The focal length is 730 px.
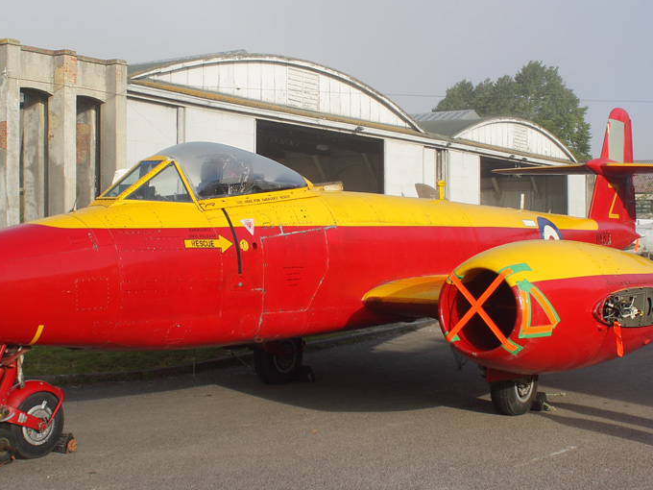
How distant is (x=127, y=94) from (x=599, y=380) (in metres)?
11.2

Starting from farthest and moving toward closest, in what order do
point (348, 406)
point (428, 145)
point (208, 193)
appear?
point (428, 145) → point (348, 406) → point (208, 193)

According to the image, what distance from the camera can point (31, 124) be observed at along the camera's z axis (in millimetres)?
15092

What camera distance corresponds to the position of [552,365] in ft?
21.0

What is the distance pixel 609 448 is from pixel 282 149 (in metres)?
24.1

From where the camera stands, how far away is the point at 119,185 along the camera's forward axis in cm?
636

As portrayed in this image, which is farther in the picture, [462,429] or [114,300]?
[462,429]

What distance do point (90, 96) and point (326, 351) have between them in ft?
25.3

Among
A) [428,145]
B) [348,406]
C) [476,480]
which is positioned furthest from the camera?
[428,145]

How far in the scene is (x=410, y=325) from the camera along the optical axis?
15.2 metres

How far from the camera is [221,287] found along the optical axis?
6200mm

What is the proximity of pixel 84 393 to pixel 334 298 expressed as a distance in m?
3.28

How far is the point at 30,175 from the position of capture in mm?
15222

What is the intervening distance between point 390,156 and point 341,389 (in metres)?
15.7

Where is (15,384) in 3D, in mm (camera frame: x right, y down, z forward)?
(-2420, 1088, 5605)

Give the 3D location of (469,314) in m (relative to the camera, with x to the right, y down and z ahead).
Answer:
(1.23, 0.61, 6.40)

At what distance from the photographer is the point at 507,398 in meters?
7.23

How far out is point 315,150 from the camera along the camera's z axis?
97.9 feet

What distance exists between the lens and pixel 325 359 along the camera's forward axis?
35.5 ft

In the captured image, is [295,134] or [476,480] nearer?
[476,480]

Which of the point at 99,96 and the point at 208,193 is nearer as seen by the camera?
the point at 208,193

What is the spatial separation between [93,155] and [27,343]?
11250mm

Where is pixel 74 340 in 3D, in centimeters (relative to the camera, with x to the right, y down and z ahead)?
(-189, 72, 543)
